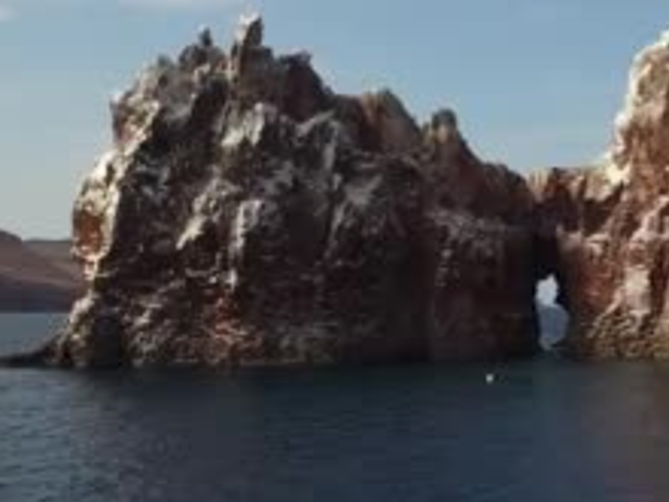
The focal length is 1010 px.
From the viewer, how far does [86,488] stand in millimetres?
32997

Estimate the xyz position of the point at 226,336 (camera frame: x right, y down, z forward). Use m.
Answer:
(-7.60, 6.26, 75.23)

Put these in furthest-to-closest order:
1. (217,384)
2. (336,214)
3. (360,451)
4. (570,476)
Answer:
(336,214) > (217,384) > (360,451) > (570,476)

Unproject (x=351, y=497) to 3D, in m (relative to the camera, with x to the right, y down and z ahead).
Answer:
(0.52, 7.45, 30.37)

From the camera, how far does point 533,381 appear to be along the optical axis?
6246cm

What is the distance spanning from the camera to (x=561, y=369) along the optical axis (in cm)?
7047

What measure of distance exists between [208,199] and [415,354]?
1935 centimetres

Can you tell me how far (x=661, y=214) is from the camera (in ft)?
251

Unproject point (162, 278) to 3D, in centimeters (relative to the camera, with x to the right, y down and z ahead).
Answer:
(-1199, 208, 7534)

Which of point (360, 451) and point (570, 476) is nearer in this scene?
point (570, 476)

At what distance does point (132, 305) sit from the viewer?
76.0 meters

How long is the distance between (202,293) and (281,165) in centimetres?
1080

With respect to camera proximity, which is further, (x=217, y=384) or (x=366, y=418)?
(x=217, y=384)

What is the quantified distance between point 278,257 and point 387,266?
808cm

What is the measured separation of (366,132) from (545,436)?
43741 mm

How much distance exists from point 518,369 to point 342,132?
21.8 metres

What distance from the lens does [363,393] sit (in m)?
56.8

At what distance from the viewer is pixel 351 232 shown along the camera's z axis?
241ft

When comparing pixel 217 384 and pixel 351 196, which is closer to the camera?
pixel 217 384

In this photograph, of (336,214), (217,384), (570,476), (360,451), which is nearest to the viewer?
(570,476)

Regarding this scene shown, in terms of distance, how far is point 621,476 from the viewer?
31968mm

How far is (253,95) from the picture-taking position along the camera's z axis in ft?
248

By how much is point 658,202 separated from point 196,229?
35137 millimetres
